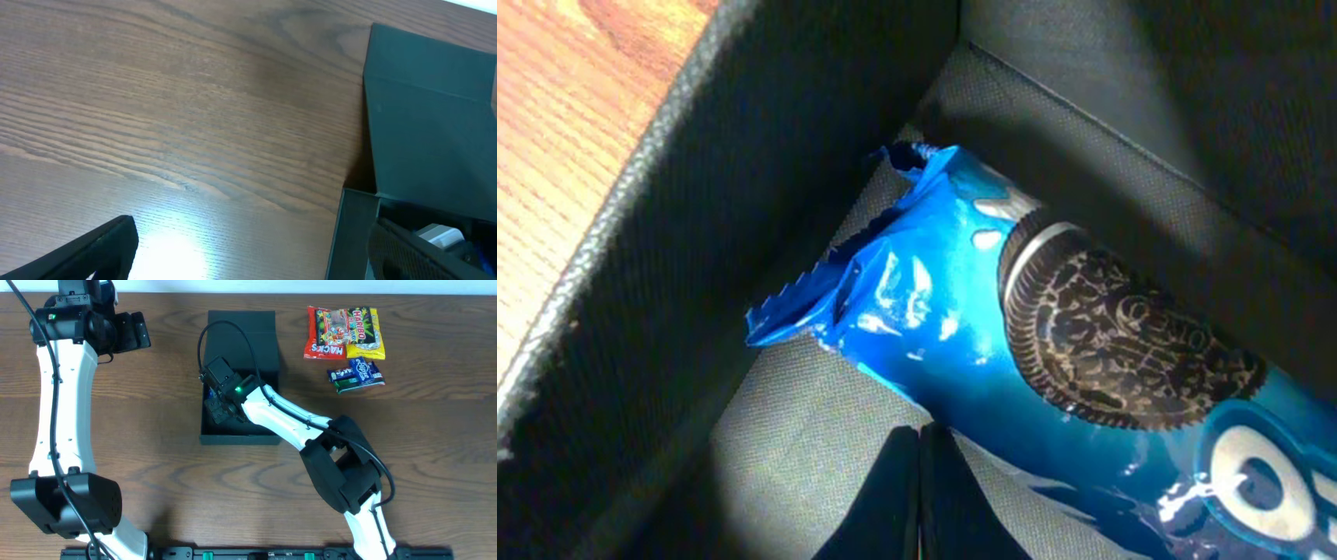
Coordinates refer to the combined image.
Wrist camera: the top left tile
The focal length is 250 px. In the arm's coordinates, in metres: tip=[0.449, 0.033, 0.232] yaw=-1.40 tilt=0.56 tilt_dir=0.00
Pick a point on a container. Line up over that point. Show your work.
Container: at (435, 124)
Spot straight below the gripper: (230, 182)
Gap right in the picture ≈ 0.269 m
Gap up in the picture ≈ 0.081 m
Picture right, in the arm's axes = (cos(yaw), sin(yaw)) = (cos(-1.40), sin(-1.40)) = (0.170, -0.985)
Picture up, in the arm's axes = (-sin(yaw), cos(yaw)) = (0.985, 0.170)
Move = gap right · picture right + gap up · picture up = 0.269 · (0.170, -0.985) + 0.081 · (0.985, 0.170) = (0.126, -0.251) m
Goal = tip + move = (0.449, 0.033) + (0.126, -0.251) = (0.575, -0.218) m
Distance to move = √(0.126² + (-0.251)²) = 0.281 m
Lined up before moving (within 0.02 m)? 0.281 ≥ 0.02, so no
